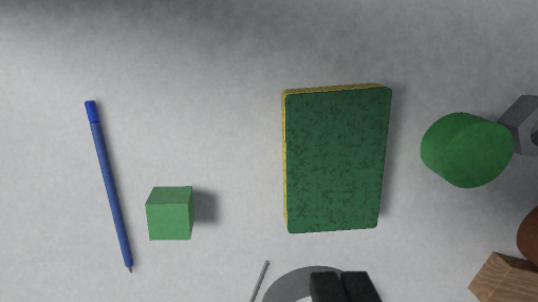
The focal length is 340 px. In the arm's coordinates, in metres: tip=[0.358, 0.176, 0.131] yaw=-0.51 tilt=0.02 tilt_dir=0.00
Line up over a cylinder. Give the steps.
Cylinder: pixel (466, 149)
Going straight down, the gripper lands at: (276, 137)
Gap right in the image ~ 0.123 m
Gap up in the image ~ -0.005 m
Image right, in the arm's axes = (cos(yaw), sin(yaw)) = (cos(-0.51), sin(-0.51)) = (0.873, -0.488)
Image up, in the arm's axes = (-sin(yaw), cos(yaw)) = (0.488, 0.873)
Move = gap right * image right + gap up * image up = 0.123 * (0.873, -0.488) + (-0.005) * (0.488, 0.873) = (0.105, -0.064) m
Target = tip + move = (0.358, 0.176) + (0.105, -0.064) = (0.463, 0.112) m
Length of the move = sqrt(0.105**2 + (-0.064)**2) = 0.123 m
Lined up to begin with (within 0.02 m)? 0.123 >= 0.02, so no
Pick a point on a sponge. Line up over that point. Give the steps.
Sponge: pixel (333, 155)
Going straight down, the gripper lands at: (276, 137)
Gap right in the image ~ 0.036 m
Gap up in the image ~ -0.006 m
Image right, in the arm's axes = (cos(yaw), sin(yaw)) = (cos(-0.51), sin(-0.51)) = (0.873, -0.488)
Image up, in the arm's axes = (-sin(yaw), cos(yaw)) = (0.488, 0.873)
Move = gap right * image right + gap up * image up = 0.036 * (0.873, -0.488) + (-0.006) * (0.488, 0.873) = (0.028, -0.023) m
Target = tip + move = (0.358, 0.176) + (0.028, -0.023) = (0.386, 0.153) m
Length of the move = sqrt(0.028**2 + (-0.023)**2) = 0.036 m
Lined up to begin with (within 0.02 m)? 0.036 >= 0.02, so no
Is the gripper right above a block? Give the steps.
Block: pixel (170, 212)
Going straight down, the gripper lands at: (276, 137)
Gap right in the image ~ -0.079 m
Gap up in the image ~ -0.044 m
Image right, in the arm's axes = (cos(yaw), sin(yaw)) = (cos(-0.51), sin(-0.51)) = (0.873, -0.488)
Image up, in the arm's axes = (-sin(yaw), cos(yaw)) = (0.488, 0.873)
Move = gap right * image right + gap up * image up = -0.079 * (0.873, -0.488) + (-0.044) * (0.488, 0.873) = (-0.090, 0.000) m
Target = tip + move = (0.358, 0.176) + (-0.090, 0.000) = (0.268, 0.176) m
Length of the move = sqrt((-0.090)**2 + 0.000**2) = 0.090 m
Lined up (within 0.02 m)? 0.090 >= 0.02, so no
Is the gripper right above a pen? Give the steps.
Pen: pixel (109, 182)
Going straight down, the gripper lands at: (276, 137)
Gap right in the image ~ -0.126 m
Gap up in the image ~ -0.028 m
Image right, in the arm's axes = (cos(yaw), sin(yaw)) = (cos(-0.51), sin(-0.51)) = (0.873, -0.488)
Image up, in the arm's axes = (-sin(yaw), cos(yaw)) = (0.488, 0.873)
Move = gap right * image right + gap up * image up = -0.126 * (0.873, -0.488) + (-0.028) * (0.488, 0.873) = (-0.124, 0.037) m
Target = tip + move = (0.358, 0.176) + (-0.124, 0.037) = (0.234, 0.213) m
Length of the move = sqrt((-0.124)**2 + 0.037**2) = 0.129 m
Lined up (within 0.02 m)? 0.129 >= 0.02, so no
